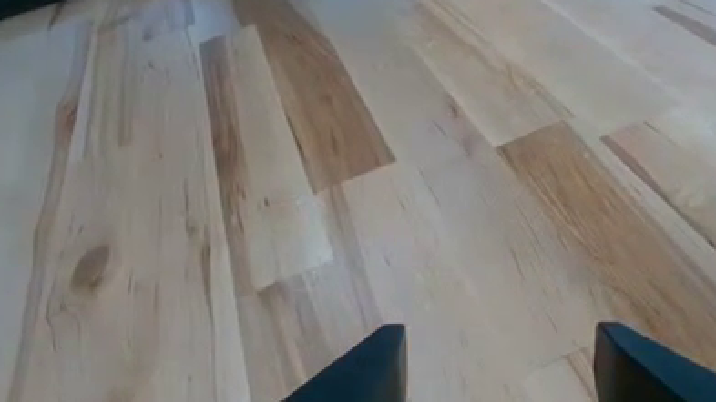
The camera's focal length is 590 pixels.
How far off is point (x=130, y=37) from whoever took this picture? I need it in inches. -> 20.1 in from the camera.
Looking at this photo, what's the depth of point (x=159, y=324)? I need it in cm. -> 25.3 cm or so.
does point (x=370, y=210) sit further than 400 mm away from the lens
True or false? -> False
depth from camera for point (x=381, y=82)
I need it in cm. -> 35.2 cm, roughly.
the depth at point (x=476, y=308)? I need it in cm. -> Somewhere near 21.2 cm.
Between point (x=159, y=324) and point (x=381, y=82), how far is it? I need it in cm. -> It comes to 18.3 cm.
